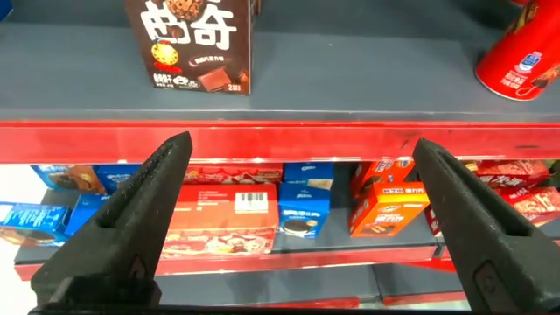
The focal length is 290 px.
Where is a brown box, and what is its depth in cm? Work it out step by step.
Position in the image: (189, 44)
Opposite edges: (140, 48), (252, 48)
Span in the image = 252 − 140 = 112 px
True span ≈ 8.8 cm
Depth = focal length × true span ÷ span in the image = 290 × 8.8 ÷ 112 = 22.8 cm
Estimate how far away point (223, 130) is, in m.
0.250
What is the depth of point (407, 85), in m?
0.299
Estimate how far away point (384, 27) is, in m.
0.363
